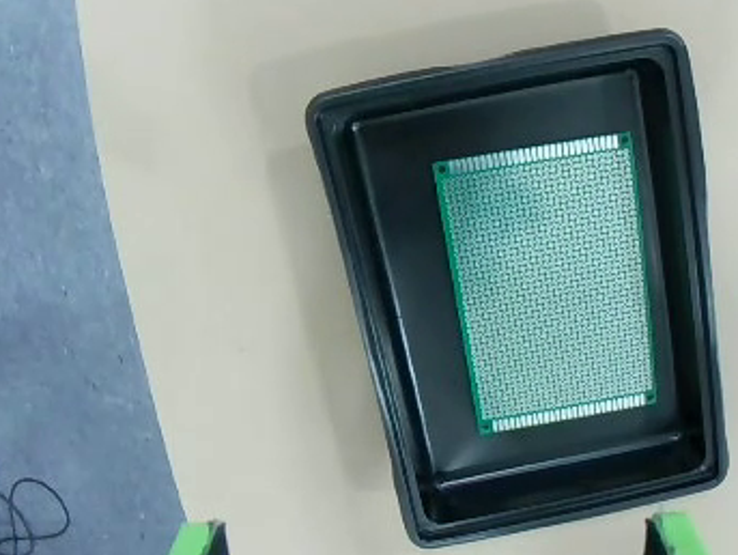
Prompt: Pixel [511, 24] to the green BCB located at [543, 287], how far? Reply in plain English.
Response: I'd say 10.5cm.

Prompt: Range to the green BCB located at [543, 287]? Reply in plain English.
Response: That's 30.8cm.

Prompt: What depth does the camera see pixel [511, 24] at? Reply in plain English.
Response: Around 28.2cm.

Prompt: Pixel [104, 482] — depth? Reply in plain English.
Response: About 134.7cm from the camera.

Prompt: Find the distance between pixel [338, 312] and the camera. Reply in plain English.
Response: 31.9cm or so.

